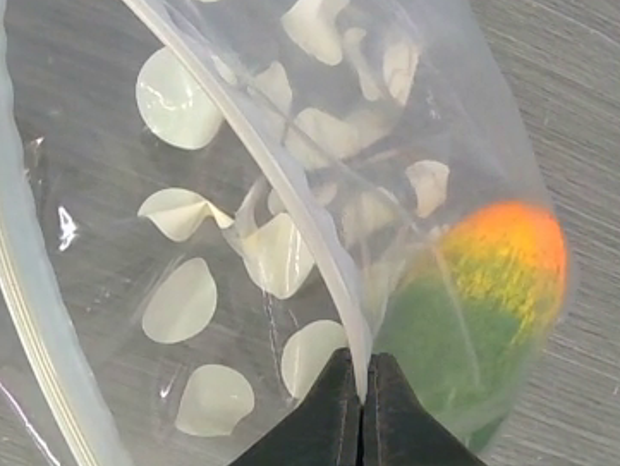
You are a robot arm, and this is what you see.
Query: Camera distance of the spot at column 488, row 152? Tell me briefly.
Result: About 13.1 inches from the camera.
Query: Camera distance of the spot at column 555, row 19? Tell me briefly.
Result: About 14.0 inches from the camera.
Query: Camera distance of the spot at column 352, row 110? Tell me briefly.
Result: About 13.0 inches from the camera.
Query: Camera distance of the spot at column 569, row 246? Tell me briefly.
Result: About 13.0 inches from the camera.
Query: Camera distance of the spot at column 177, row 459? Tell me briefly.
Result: About 11.4 inches from the camera.
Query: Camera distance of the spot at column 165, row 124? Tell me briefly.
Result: About 12.8 inches from the camera.
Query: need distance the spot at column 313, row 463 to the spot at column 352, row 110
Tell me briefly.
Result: The distance is about 10.4 inches.
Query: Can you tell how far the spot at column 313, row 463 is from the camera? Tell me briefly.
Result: Maybe 3.3 inches.
